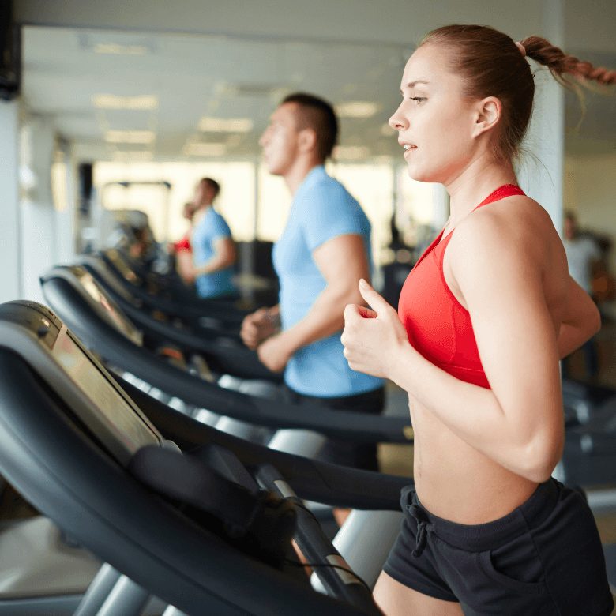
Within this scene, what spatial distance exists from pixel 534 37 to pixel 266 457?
701 mm

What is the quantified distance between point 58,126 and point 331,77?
16.7 feet

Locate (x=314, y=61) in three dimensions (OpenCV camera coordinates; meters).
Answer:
(0.04, -1.42, 4.75)

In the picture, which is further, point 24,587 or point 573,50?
point 573,50

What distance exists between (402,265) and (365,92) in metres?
1.45

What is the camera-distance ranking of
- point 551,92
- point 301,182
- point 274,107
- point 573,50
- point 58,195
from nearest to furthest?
point 301,182
point 551,92
point 573,50
point 274,107
point 58,195

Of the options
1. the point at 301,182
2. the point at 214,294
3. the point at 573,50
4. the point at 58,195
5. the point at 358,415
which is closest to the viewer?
the point at 358,415

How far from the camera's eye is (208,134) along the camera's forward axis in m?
9.58

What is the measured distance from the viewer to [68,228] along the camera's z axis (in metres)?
10.4

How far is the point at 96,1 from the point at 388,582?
126 inches

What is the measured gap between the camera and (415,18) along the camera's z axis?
3.97m

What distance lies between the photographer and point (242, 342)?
11.1 feet

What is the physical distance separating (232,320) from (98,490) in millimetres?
3202

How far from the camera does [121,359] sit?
1.80m

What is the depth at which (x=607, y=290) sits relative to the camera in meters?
5.30

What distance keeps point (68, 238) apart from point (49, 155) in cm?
207

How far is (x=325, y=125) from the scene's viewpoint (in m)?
2.29

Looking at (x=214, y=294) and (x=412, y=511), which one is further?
(x=214, y=294)

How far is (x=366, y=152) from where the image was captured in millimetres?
9305

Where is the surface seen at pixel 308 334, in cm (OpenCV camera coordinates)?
(0, 7, 209)

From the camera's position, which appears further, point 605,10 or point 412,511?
point 605,10

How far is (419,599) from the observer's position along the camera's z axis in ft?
3.57

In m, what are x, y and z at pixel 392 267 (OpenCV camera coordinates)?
(0.69, -0.33, 6.74)
